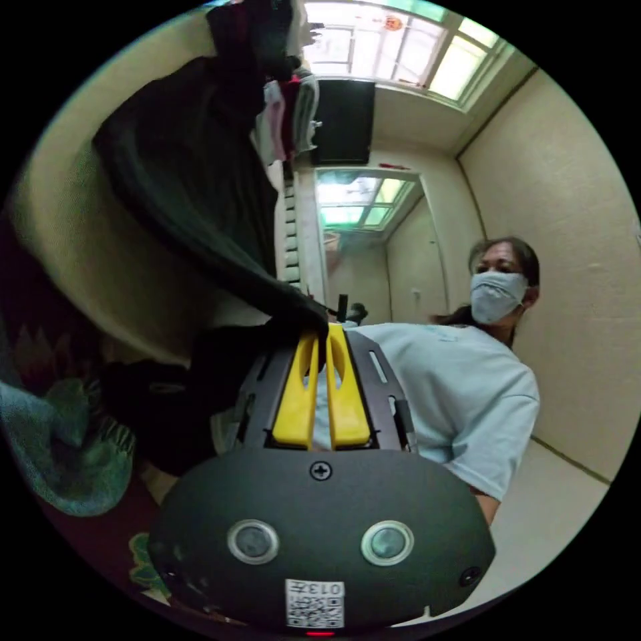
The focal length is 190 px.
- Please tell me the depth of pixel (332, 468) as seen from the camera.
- 0.046 metres
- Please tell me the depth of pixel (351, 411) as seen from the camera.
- 0.069 metres
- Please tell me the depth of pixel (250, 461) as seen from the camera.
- 0.046 metres
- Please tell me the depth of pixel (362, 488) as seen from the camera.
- 0.041 metres
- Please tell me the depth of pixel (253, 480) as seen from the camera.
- 0.042 metres
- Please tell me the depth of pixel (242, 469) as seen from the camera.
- 0.044 metres
